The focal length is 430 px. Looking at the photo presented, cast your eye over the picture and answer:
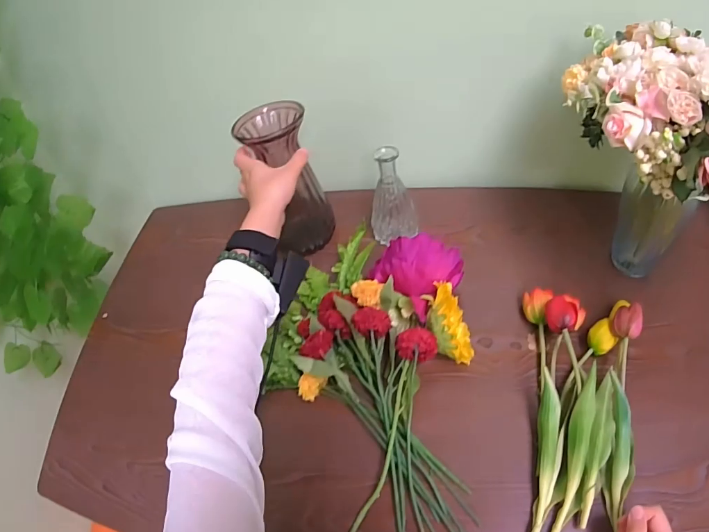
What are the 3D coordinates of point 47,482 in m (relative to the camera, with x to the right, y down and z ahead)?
(-0.470, 0.305, 0.448)

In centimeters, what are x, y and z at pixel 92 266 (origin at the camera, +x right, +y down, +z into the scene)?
(-50.9, -0.7, 71.4)

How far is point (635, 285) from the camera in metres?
0.523

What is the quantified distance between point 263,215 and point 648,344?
497mm

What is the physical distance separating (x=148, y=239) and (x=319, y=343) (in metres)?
0.461

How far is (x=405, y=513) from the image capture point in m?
0.376

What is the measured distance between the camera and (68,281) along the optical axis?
0.665 metres

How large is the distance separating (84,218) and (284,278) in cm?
43.6

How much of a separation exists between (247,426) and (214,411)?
0.030 metres

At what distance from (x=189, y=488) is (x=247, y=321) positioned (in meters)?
0.153

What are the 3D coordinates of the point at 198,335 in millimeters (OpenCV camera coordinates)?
(-131, 56, 336)

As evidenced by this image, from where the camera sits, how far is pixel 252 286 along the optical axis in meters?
0.378

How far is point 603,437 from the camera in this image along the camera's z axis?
0.356 metres

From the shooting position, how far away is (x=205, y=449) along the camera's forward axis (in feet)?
0.925

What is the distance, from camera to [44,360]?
2.075 ft

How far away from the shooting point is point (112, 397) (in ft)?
1.737

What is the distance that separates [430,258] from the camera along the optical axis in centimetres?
49.0
